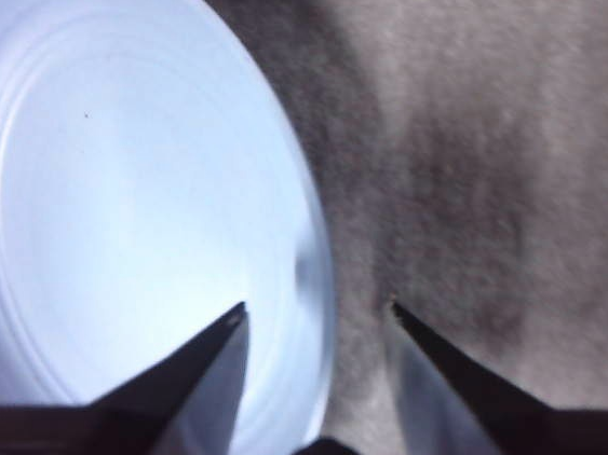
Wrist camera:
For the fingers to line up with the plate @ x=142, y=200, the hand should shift 2.3 inches left.
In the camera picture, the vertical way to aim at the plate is up.
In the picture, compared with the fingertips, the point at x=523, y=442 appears lower.
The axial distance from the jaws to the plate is 1.8 inches.
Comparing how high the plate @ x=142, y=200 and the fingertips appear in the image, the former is higher.
